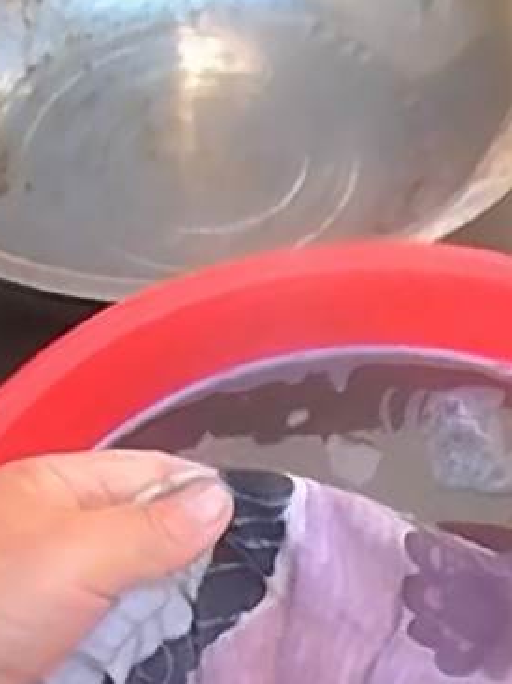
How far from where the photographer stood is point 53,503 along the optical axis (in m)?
0.336

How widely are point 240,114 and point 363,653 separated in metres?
0.872

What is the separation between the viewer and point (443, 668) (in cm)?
38.7

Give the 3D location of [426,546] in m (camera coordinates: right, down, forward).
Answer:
(0.058, 0.069, 0.381)

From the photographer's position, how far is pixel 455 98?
1134 mm

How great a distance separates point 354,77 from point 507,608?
87.5 cm

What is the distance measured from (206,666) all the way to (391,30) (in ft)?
3.059

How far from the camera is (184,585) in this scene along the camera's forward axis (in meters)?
0.362

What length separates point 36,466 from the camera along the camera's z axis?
0.355 metres

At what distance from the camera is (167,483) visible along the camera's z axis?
36.2 cm

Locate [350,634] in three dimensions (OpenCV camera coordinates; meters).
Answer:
(0.032, 0.099, 0.380)

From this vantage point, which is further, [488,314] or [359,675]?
[488,314]

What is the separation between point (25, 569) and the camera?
30.9cm

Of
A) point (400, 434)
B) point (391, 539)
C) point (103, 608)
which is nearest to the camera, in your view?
point (103, 608)

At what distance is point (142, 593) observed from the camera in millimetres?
347

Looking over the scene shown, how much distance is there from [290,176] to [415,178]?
11.9cm

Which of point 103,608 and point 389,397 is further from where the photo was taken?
point 389,397

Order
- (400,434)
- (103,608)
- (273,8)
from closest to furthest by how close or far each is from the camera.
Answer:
(103,608) → (400,434) → (273,8)

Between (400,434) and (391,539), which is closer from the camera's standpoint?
(391,539)

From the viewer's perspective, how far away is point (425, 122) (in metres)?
1.139

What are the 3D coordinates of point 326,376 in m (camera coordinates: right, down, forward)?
(0.052, 0.026, 0.854)

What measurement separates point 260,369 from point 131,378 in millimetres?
97

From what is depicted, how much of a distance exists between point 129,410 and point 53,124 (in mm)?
465
